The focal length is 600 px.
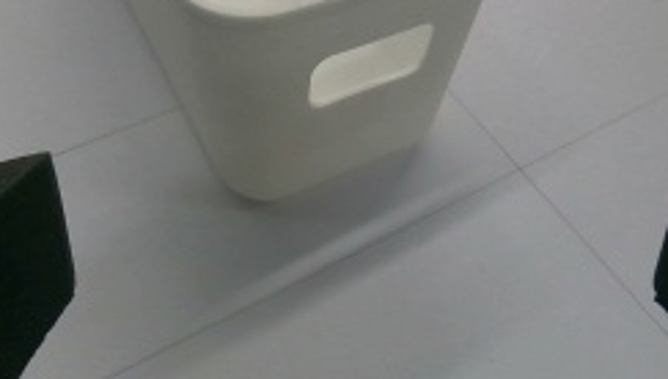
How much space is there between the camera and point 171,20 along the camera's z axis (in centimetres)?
17.1

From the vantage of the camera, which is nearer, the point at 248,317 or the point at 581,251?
the point at 248,317

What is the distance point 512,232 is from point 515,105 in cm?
6.3

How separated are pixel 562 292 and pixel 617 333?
22 mm

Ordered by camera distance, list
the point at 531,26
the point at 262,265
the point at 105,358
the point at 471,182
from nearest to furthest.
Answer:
the point at 105,358 < the point at 262,265 < the point at 471,182 < the point at 531,26

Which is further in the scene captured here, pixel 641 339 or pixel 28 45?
pixel 28 45

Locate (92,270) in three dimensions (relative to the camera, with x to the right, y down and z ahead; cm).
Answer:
(-8.4, 2.8, 20.4)

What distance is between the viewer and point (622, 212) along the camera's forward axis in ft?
0.75

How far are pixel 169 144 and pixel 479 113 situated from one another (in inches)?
5.02

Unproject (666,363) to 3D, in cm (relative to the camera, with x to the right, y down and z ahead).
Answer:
(11.1, 5.8, 19.6)

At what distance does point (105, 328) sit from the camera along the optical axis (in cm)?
19.2

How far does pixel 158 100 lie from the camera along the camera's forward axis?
0.815 feet

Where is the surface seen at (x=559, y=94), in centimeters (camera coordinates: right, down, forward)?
(9.7, -4.0, 26.0)

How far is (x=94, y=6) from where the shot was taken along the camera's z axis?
0.910 ft

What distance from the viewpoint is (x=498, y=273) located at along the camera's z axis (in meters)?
0.21

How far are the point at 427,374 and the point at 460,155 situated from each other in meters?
0.09

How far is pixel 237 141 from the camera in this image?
0.19m

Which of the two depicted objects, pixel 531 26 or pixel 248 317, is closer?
pixel 248 317

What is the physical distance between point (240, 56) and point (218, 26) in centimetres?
1.0

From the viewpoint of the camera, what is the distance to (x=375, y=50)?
0.27 m

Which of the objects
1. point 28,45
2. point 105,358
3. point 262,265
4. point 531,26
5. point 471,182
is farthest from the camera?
point 531,26

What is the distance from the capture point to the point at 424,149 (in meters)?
0.24

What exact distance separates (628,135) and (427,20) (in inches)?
4.92
